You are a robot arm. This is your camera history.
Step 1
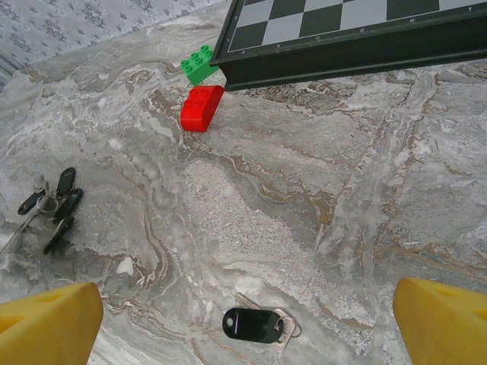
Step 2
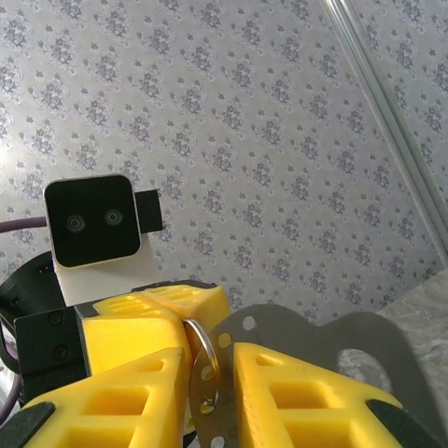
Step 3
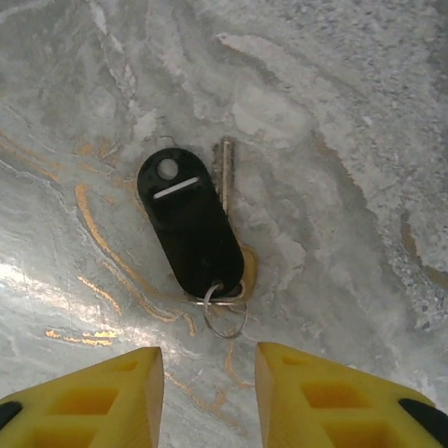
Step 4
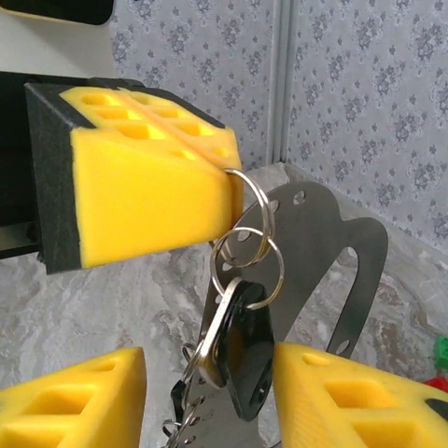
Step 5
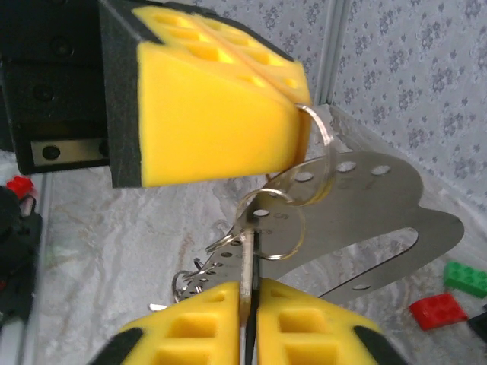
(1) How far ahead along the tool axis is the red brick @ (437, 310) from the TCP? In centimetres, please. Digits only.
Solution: 19.5
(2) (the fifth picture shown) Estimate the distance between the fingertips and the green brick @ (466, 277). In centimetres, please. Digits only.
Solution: 44.1
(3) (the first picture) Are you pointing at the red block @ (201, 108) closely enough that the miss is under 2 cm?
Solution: No
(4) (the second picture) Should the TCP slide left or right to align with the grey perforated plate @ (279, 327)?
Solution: right
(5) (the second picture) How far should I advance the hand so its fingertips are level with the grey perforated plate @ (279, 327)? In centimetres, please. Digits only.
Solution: 1.4
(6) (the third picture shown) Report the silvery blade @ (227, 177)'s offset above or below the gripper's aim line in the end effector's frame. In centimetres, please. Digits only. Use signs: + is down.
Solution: -3.7
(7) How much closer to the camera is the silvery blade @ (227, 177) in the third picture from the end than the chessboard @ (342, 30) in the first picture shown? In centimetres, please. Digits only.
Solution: 16.3
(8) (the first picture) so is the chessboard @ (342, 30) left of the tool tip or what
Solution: No
